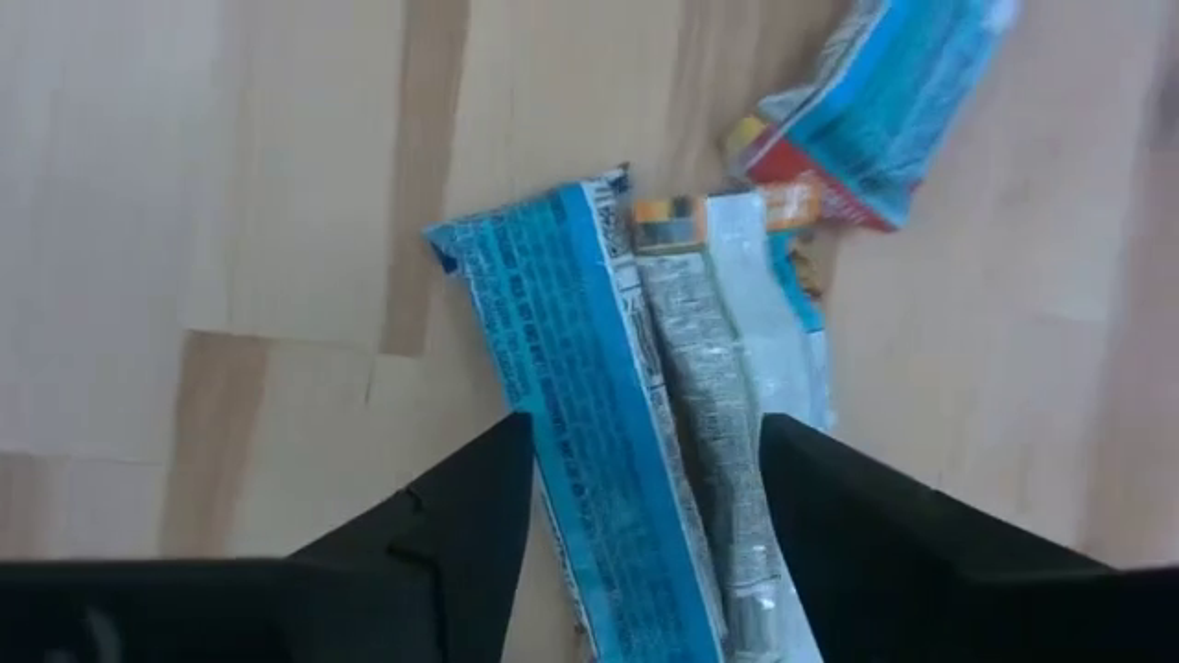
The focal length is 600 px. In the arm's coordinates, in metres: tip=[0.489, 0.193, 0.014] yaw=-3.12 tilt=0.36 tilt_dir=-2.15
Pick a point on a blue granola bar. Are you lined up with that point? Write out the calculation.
Blue granola bar: at (599, 433)
Going straight down, the gripper lands at: (648, 434)
Gap right in the picture ~ -0.009 m
Gap up in the picture ~ 0.000 m
Picture right, in the arm's axes = (cos(yaw), sin(yaw)) = (cos(-3.12), sin(-3.12)) = (-1.000, -0.022)
Picture up, in the arm's axes = (-sin(yaw), cos(yaw)) = (0.022, -1.000)
Move = gap right * picture right + gap up * picture up = -0.009 * (-1.000, -0.022) + 0.000 * (0.022, -1.000) = (0.009, 0.000) m
Target = tip + move = (0.489, 0.193) + (0.009, 0.000) = (0.498, 0.193) m
Distance to move = sqrt(0.009**2 + 0.000**2) = 0.009 m
Lined up (within 0.02 m)? 0.009 < 0.02, so yes
